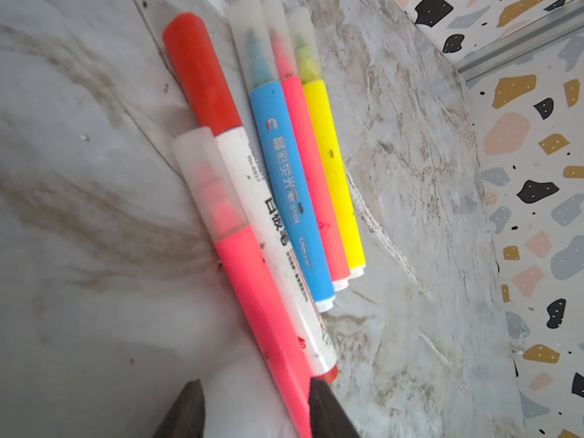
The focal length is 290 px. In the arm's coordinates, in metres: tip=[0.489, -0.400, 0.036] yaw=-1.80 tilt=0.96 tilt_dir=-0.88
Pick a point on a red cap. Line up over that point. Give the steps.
Red cap: at (188, 41)
Going straight down, the gripper lands at: (223, 391)
Gap right in the image ≈ -0.030 m
Gap up in the image ≈ 0.112 m
Image right, in the arm's axes = (cos(yaw), sin(yaw)) = (cos(-1.80), sin(-1.80)) = (-0.227, -0.974)
Image up, in the arm's axes = (-sin(yaw), cos(yaw)) = (0.974, -0.227)
Move = gap right * image right + gap up * image up = -0.030 * (-0.227, -0.974) + 0.112 * (0.974, -0.227) = (0.116, 0.004) m
New position = tip + move = (0.489, -0.400) + (0.116, 0.004) = (0.605, -0.396) m
Distance to move = sqrt(0.116^2 + 0.004^2) = 0.116 m
Already lined up (within 0.02 m)? 0.116 >= 0.02, so no
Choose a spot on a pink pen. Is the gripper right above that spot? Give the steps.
Pink pen: at (199, 160)
Going straight down, the gripper lands at: (223, 391)
Gap right in the image ≈ -0.020 m
Gap up in the image ≈ 0.074 m
Image right, in the arm's axes = (cos(yaw), sin(yaw)) = (cos(-1.80), sin(-1.80)) = (-0.227, -0.974)
Image up, in the arm's axes = (-sin(yaw), cos(yaw)) = (0.974, -0.227)
Move = gap right * image right + gap up * image up = -0.020 * (-0.227, -0.974) + 0.074 * (0.974, -0.227) = (0.077, 0.003) m
New position = tip + move = (0.489, -0.400) + (0.077, 0.003) = (0.566, -0.397) m
Distance to move = sqrt(0.077^2 + 0.003^2) = 0.077 m
Lined up (within 0.02 m)? 0.077 >= 0.02, so no
